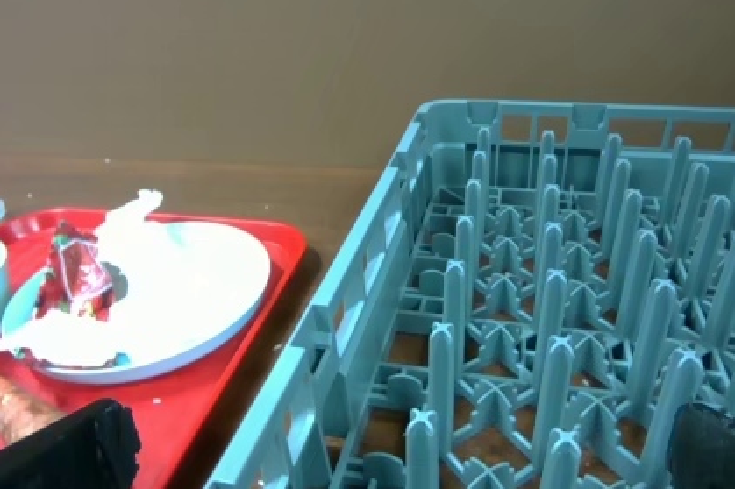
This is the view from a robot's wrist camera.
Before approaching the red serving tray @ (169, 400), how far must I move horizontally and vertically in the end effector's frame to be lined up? 5.6 inches left, 6.7 inches down
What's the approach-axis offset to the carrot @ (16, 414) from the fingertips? 6.2 inches
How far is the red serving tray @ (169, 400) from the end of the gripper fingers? 11.6 inches
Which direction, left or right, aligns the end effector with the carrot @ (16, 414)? left
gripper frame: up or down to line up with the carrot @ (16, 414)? down
